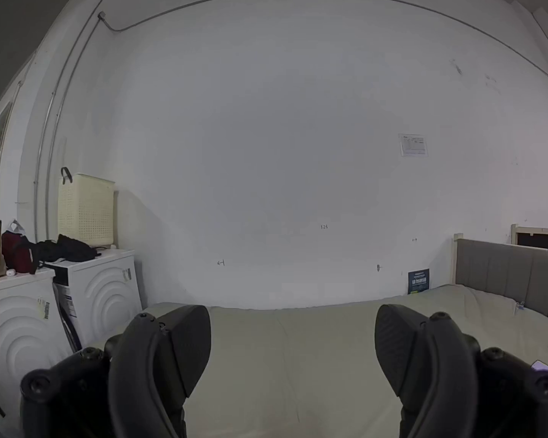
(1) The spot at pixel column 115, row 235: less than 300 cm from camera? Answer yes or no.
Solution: Yes.
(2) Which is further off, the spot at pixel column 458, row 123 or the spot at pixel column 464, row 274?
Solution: The spot at pixel column 458, row 123.
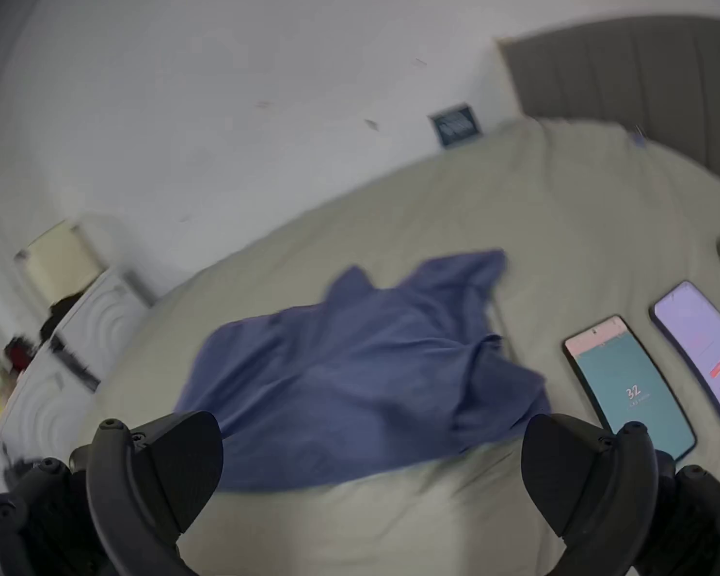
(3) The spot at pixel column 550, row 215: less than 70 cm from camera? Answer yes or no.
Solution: Yes.
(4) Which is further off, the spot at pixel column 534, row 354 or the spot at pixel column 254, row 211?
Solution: The spot at pixel column 254, row 211.
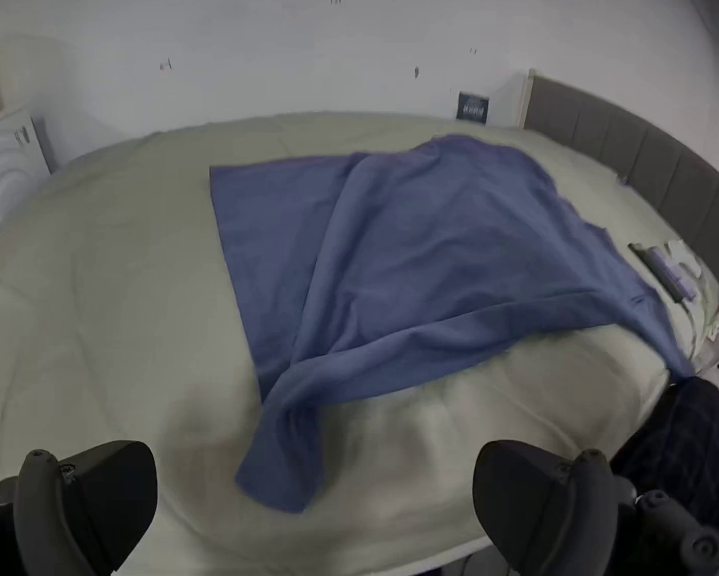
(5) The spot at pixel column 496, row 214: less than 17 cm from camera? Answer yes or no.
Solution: No.
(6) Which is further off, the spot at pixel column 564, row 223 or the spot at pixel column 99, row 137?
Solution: The spot at pixel column 99, row 137.
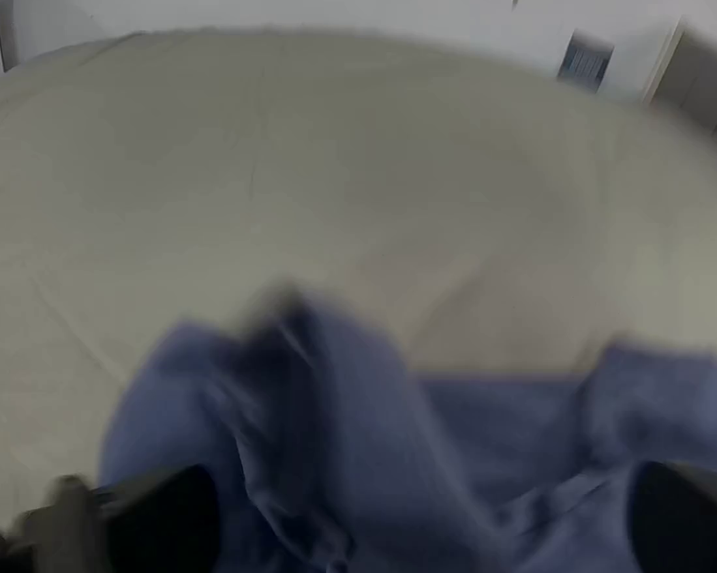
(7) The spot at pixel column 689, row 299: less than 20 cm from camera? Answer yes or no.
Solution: No.
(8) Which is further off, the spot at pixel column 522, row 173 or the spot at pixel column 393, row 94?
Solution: The spot at pixel column 393, row 94.
